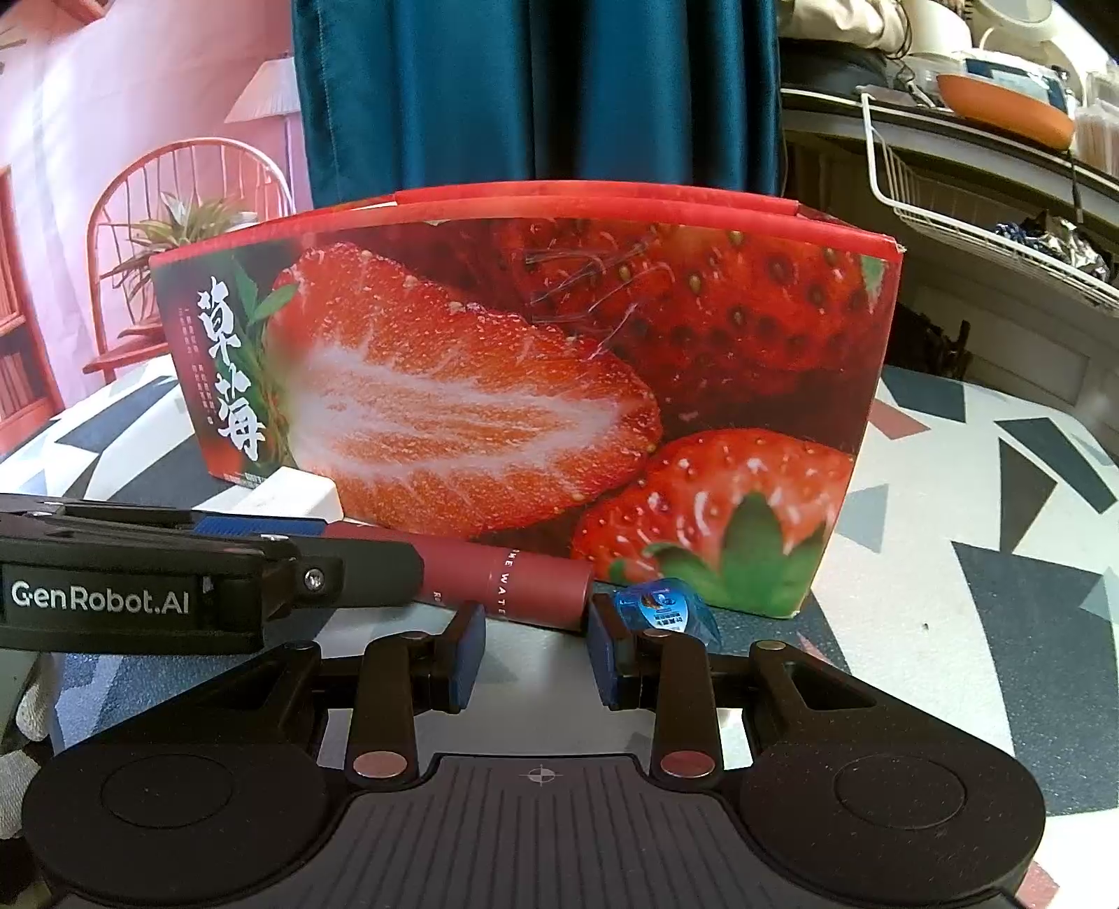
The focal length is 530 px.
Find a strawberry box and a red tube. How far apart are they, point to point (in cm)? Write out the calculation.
Strawberry box: pixel (635, 380), depth: about 14.0 cm
Red tube: pixel (518, 585), depth: about 15.3 cm
Gap in the image plane: about 6.7 cm
Depth gap = 15.3 - 14.0 = 1.3 cm
Distance = sqrt(gap in the image plane^2 + depth gap^2) = sqrt(6.7^2 + 1.3^2) = 6.8 cm
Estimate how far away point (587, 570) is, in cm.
16.0
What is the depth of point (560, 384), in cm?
14.9
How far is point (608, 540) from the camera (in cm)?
17.5
